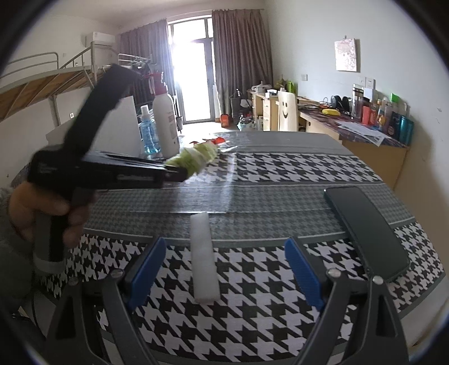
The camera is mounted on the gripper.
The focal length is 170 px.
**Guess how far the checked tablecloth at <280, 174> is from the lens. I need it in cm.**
The checked tablecloth at <280, 174> sits about 28.5 cm away.

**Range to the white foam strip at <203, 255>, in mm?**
It's 157 mm away.

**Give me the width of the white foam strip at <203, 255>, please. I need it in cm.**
Close to 2.3 cm.

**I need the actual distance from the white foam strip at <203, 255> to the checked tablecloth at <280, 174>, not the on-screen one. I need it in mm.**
I'd say 195 mm.

